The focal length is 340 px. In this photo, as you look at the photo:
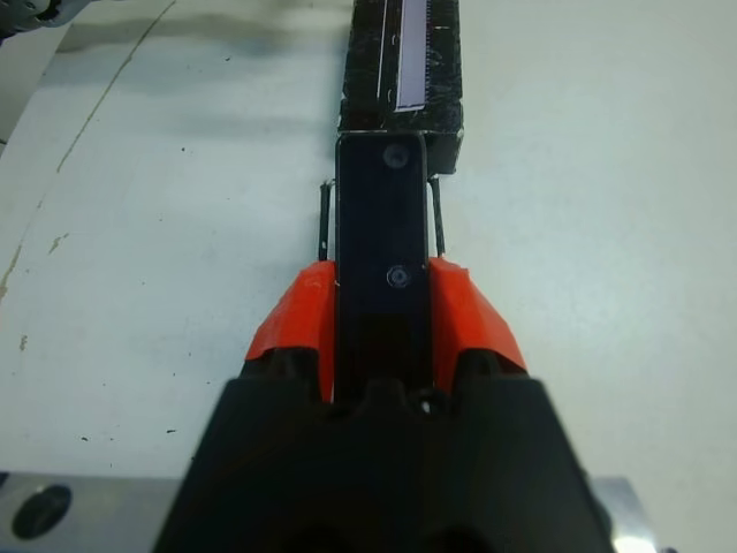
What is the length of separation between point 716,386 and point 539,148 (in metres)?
0.12

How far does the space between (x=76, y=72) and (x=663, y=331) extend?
33.6 cm

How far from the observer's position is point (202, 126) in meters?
0.18

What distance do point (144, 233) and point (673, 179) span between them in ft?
0.82

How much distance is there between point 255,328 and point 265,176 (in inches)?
3.05

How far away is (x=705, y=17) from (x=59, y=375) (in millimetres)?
384

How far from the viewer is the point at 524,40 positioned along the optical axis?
0.622ft

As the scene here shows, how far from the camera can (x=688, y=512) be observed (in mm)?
117

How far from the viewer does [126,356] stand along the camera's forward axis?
0.14m

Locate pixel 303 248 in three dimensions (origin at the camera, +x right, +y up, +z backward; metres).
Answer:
(-0.035, 0.023, -0.157)

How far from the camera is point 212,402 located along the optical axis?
137 millimetres

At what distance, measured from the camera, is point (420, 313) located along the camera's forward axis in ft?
0.35

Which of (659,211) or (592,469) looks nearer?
(592,469)

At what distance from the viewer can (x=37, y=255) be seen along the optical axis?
159 mm

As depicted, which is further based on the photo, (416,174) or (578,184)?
(578,184)

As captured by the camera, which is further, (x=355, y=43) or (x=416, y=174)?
(x=355, y=43)

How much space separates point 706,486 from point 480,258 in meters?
0.12

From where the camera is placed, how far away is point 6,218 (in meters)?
0.17

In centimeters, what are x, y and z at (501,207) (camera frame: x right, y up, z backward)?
(5.6, 4.1, -15.8)

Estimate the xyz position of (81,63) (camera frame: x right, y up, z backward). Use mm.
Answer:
(-181, 142, -201)

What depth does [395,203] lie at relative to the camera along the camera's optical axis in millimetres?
113
